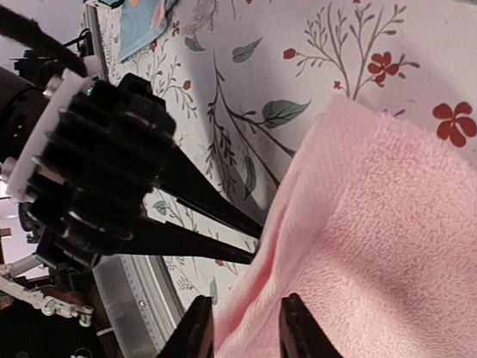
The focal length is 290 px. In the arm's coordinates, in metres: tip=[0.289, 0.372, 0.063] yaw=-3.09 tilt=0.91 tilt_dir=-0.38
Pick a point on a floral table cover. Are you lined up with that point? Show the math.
Floral table cover: at (406, 33)
Going straight down, the gripper lands at: (321, 265)
Gap right in the picture: about 0.034 m
Gap up in the picture: about 0.096 m
Picture right, in the arm's axes = (cos(yaw), sin(yaw)) = (cos(-3.09), sin(-3.09)) = (-0.999, -0.052)
Picture up, in the arm's axes = (-sin(yaw), cos(yaw)) = (0.052, -0.999)
Move = gap right * picture right + gap up * picture up = 0.034 * (-0.999, -0.052) + 0.096 * (0.052, -0.999) = (-0.029, -0.098) m
New position = tip + move = (0.289, 0.372) + (-0.029, -0.098) = (0.260, 0.274) m
Distance to move = sqrt((-0.029)^2 + (-0.098)^2) = 0.102 m
Lined up (within 0.02 m)? 0.102 >= 0.02, so no
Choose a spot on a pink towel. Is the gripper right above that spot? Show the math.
Pink towel: at (387, 233)
Going straight down, the gripper lands at: (321, 265)
Gap right in the picture: about 0.028 m
Gap up in the picture: about 0.021 m
Picture right, in the arm's axes = (cos(yaw), sin(yaw)) = (cos(-3.09), sin(-3.09)) = (-0.999, -0.052)
Picture up, in the arm's axes = (-sin(yaw), cos(yaw)) = (0.052, -0.999)
Move = gap right * picture right + gap up * picture up = 0.028 * (-0.999, -0.052) + 0.021 * (0.052, -0.999) = (-0.027, -0.022) m
New position = tip + move = (0.289, 0.372) + (-0.027, -0.022) = (0.262, 0.350) m
Distance to move = sqrt((-0.027)^2 + (-0.022)^2) = 0.035 m
Lined up (within 0.02 m)? 0.035 >= 0.02, so no
